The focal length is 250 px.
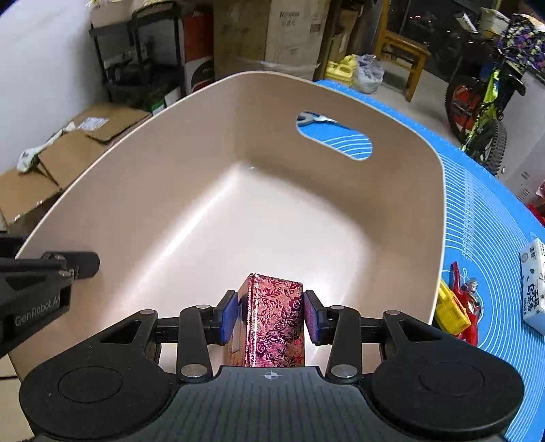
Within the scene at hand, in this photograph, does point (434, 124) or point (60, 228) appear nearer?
point (60, 228)

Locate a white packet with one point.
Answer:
(534, 285)

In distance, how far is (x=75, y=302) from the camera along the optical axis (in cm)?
14.3

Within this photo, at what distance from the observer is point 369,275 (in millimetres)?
227

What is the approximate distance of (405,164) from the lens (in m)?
0.199

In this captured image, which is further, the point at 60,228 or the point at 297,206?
the point at 297,206

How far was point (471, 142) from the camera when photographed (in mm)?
704

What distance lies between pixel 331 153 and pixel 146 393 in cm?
24.9

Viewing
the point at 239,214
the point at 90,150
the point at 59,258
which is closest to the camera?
the point at 59,258

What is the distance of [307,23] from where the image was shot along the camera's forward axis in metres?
0.667

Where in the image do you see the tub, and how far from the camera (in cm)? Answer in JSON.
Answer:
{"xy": [238, 221], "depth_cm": 25.6}

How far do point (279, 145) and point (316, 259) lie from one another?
0.127m

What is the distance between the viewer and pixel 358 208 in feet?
0.855

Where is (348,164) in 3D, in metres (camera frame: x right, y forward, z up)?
(0.078, 0.240, 0.075)

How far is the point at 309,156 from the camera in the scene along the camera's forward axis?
0.257 metres

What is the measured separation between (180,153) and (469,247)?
0.366 metres

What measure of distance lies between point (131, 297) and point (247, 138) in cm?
19.9

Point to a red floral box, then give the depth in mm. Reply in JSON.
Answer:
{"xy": [272, 319], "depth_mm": 126}

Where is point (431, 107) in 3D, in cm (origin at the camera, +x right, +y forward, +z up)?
(120.7, 145.9, 99.5)

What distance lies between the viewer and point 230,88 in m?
0.200
